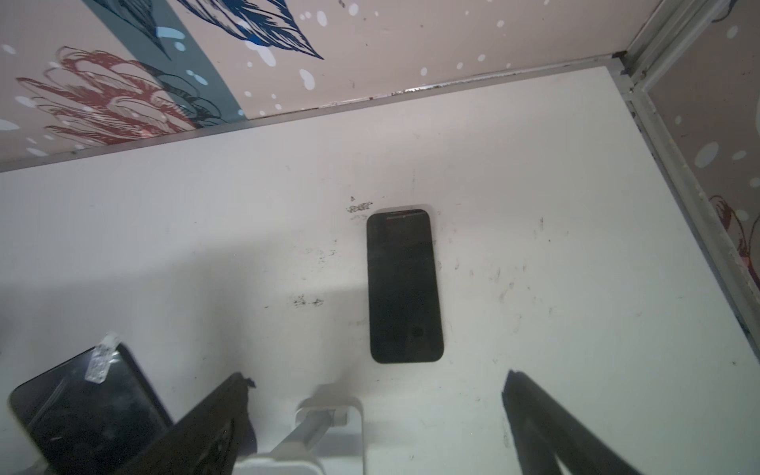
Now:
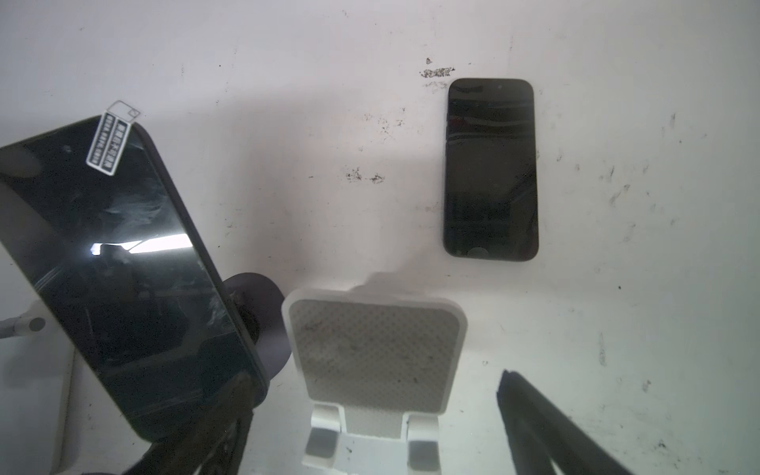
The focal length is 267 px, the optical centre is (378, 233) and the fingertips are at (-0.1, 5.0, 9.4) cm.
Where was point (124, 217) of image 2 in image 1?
[111, 408]
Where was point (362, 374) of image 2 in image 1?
out of view
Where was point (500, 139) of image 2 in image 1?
[407, 259]
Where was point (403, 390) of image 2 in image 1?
out of view
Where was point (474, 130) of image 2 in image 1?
[386, 253]
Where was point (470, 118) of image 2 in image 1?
[383, 244]
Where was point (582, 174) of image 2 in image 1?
[476, 278]
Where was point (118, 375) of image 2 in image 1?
out of view
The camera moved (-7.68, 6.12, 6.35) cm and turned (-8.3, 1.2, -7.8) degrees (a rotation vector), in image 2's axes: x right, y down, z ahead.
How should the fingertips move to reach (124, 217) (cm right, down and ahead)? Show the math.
Same point in image 1: (111, 408)
Lens distortion: small, but non-square pixels can throw off triangulation
Depth ≈ 11.6 cm
Right of the camera = (x − centre x) × depth ÷ focal length = (124 − 378) × 11.6 ÷ 267 = -11.0 cm
Down from the camera = (y − centre y) × depth ÷ focal length = (217 − 233) × 11.6 ÷ 267 = -0.7 cm
From the fingertips = (right, down, depth) − fingertips = (-11.0, -0.7, 11.6) − (-0.1, 5.0, 9.4) = (-10.9, -5.7, 2.2) cm
If I closed now, would that point be between the fingertips? no
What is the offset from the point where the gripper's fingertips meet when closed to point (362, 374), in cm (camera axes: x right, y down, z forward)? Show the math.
Same point in image 1: out of view, so can't triangulate
Depth ≈ 10.8 cm
Right of the camera ≈ -0.6 cm
Down from the camera ≈ 5.4 cm
From the fingertips = (right, down, depth) − fingertips = (-0.6, 5.4, 10.8) − (-0.1, 5.0, 9.4) = (-0.5, 0.4, 1.4) cm
If I closed now, would that point be between the fingertips? maybe
